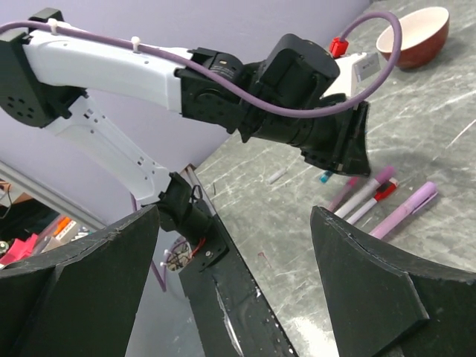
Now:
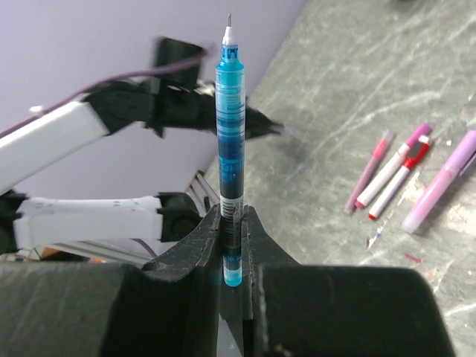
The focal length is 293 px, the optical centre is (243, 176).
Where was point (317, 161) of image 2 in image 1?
[303, 179]
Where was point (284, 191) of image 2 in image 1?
[268, 198]
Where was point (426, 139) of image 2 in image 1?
[395, 181]
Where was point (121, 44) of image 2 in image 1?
[157, 32]
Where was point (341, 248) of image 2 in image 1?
[307, 253]
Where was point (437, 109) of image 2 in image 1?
[408, 161]
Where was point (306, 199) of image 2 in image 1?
[286, 208]
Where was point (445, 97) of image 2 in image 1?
[416, 153]
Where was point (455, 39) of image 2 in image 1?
[434, 112]
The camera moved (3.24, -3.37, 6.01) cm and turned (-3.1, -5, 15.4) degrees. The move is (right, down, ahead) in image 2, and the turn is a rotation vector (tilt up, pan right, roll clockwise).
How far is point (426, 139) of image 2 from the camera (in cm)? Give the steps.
Same point in image 1: (395, 181)
Lens distortion: small
Corrected for the turn = (395, 181) rotated by (3.1, 5, -15.4) degrees = (423, 119)
Shift in y = 119 − 139 = -20 px
Pixels from centre = 119 − 176 = -57 px
Depth = (focal length × move down − pixels from centre × move ahead) ÷ shift = (293 × (-3.37) − (-57) × 6.01) ÷ (-20) = (-987.41 − (-342.57)) ÷ (-20) = -644.84 ÷ (-20) = 32.2 cm
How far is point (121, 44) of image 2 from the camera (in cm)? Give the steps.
Same point in image 1: (157, 32)
Lens distortion: small
Corrected for the turn = (157, 32) rotated by (3.1, 5, -15.4) degrees = (145, 41)
Shift in x = 145 − 121 = 24 px
Pixels from centre = 145 − 243 = -98 px
Depth = (focal length × move right − pixels from centre × move ahead) ÷ shift = (293 × 3.24 − (-98) × 6.01) ÷ 24 = (949.32 − (-588.98)) ÷ 24 = 1538.3 ÷ 24 = 64.1 cm
